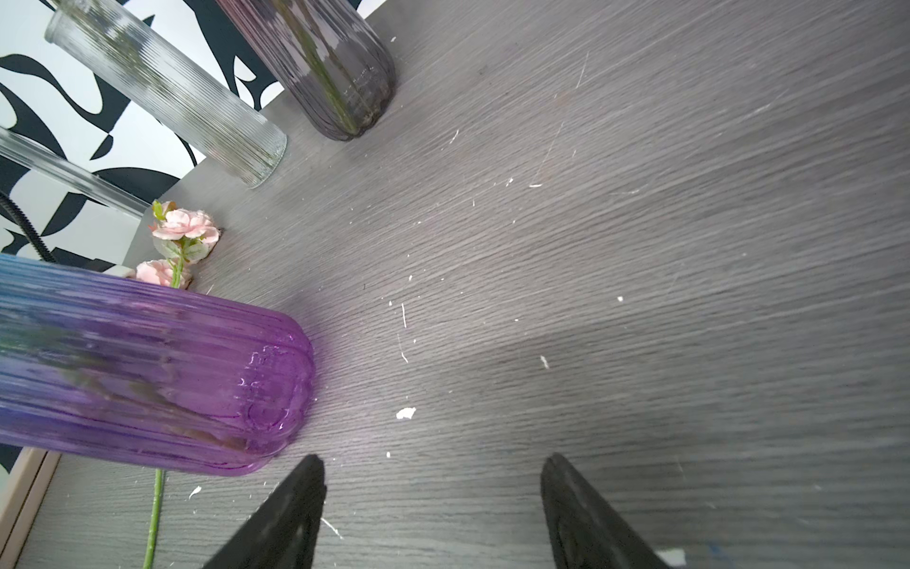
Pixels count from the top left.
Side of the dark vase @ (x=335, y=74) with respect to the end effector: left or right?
left
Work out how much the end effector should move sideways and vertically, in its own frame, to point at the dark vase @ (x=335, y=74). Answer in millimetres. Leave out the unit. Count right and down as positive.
[-84, -117]
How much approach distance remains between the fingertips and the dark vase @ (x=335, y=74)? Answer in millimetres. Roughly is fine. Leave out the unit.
248
